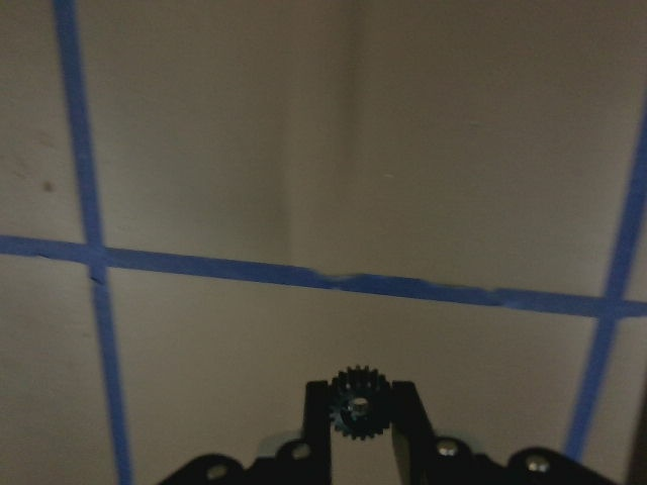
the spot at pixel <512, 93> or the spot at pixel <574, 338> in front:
The spot at pixel <512, 93>
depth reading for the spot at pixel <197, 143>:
0.206 m
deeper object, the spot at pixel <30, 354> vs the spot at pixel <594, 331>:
The spot at pixel <30, 354>
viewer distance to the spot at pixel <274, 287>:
0.225 m
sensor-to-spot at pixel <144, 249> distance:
0.225 m
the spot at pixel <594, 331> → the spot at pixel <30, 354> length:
0.287 m
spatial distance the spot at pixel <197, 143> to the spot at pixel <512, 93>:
0.133 m
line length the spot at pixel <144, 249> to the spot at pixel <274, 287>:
0.065 m
